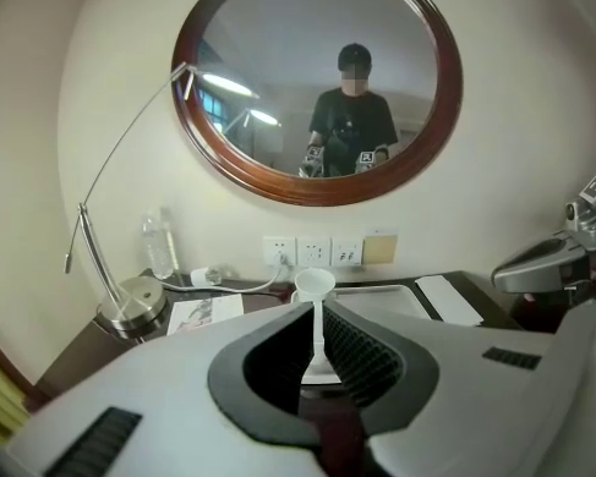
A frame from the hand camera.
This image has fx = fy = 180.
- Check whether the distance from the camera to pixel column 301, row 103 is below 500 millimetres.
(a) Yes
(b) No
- (a) Yes
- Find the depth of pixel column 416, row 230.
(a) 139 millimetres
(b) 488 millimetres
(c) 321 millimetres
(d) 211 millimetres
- (b) 488 millimetres
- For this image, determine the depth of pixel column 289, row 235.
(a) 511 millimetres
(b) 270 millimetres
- (a) 511 millimetres
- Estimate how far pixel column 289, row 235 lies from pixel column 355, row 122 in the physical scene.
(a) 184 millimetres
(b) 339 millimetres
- (b) 339 millimetres
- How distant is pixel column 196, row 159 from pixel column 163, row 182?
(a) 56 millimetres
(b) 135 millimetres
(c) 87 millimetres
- (b) 135 millimetres
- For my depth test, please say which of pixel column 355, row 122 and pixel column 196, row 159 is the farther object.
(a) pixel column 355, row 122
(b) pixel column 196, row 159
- (b) pixel column 196, row 159
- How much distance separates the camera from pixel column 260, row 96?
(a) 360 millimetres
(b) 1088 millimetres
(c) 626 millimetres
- (a) 360 millimetres
